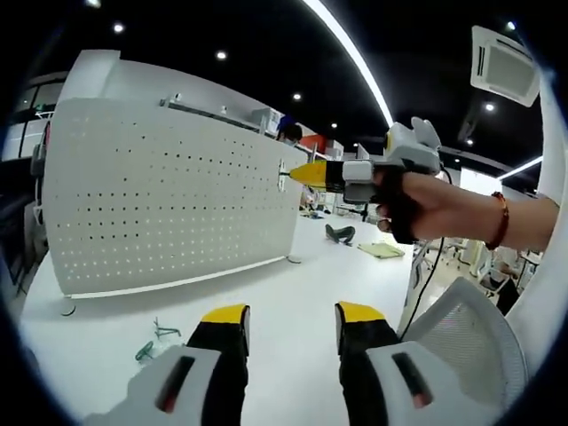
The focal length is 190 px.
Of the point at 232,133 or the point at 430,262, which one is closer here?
the point at 232,133

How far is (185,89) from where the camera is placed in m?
2.02

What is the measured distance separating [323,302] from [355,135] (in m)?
5.49

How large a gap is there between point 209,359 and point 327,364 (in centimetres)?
26.2

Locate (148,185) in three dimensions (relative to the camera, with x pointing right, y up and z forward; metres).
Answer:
(-0.258, 0.058, 0.272)

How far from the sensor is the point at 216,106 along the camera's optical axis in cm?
252.5

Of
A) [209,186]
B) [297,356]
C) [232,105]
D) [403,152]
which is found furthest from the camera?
[232,105]

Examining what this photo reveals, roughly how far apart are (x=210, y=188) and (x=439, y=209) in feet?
1.32

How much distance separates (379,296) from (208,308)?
436 millimetres

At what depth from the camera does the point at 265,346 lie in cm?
25.0

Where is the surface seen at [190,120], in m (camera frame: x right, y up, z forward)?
(-0.194, 0.192, 0.298)

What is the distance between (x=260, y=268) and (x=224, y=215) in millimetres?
202

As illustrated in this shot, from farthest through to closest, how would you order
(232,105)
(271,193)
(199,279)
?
1. (232,105)
2. (271,193)
3. (199,279)

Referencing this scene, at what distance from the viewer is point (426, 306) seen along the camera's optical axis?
154.9 cm

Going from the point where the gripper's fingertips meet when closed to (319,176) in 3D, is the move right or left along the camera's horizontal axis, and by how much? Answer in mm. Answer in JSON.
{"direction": "right", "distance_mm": 36}

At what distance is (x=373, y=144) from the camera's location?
505.3cm

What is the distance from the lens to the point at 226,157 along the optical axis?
390mm

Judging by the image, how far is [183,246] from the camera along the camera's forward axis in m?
0.36

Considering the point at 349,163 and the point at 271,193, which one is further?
the point at 271,193

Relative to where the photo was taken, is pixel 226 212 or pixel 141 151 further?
pixel 226 212

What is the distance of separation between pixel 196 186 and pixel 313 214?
1485mm

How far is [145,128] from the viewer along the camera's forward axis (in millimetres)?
235

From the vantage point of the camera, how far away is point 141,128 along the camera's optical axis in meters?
0.23

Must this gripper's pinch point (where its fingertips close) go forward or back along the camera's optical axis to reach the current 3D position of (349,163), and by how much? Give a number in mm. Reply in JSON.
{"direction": "forward", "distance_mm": 57}

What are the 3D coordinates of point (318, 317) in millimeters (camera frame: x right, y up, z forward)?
(61, -208, 348)

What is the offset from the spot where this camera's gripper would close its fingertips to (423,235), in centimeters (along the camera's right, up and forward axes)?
(15.3, 3.0, 4.4)

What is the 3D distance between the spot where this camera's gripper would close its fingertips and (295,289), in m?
0.35
